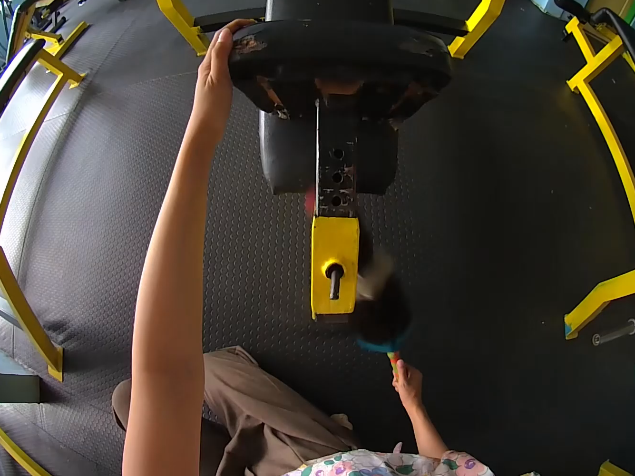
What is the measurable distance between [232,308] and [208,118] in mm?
623

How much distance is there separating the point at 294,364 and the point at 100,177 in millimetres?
1034

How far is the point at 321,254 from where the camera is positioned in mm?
375

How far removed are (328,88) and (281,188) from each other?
9.33 inches

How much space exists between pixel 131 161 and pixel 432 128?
45.86 inches

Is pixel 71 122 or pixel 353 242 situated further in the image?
pixel 71 122

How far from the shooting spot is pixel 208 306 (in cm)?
77.0

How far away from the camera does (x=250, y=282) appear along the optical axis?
793 millimetres

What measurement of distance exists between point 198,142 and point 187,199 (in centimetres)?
5.3

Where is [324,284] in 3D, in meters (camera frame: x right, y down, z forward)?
(0.010, 0.062, 0.384)

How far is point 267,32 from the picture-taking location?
0.210m

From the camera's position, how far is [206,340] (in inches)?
29.34

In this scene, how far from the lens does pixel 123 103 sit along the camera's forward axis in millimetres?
1108

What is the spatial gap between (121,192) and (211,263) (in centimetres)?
50.6

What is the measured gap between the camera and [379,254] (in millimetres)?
499

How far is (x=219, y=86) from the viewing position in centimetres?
23.2

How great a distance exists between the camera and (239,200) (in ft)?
2.867

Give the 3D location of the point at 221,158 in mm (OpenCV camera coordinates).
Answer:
(-326, -265, 927)

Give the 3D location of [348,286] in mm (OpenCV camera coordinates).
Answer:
(40, 65, 384)
